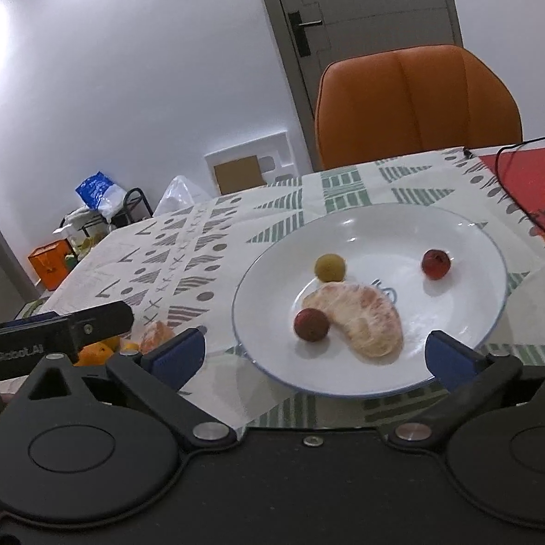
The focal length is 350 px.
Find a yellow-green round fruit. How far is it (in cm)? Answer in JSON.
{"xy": [330, 266], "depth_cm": 29.1}
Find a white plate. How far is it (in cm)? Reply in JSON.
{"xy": [479, 240], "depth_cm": 24.9}
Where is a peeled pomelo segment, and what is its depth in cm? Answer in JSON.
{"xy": [361, 316], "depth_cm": 24.1}
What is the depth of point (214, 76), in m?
1.507
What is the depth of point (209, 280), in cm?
35.9
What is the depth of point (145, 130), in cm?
165.2
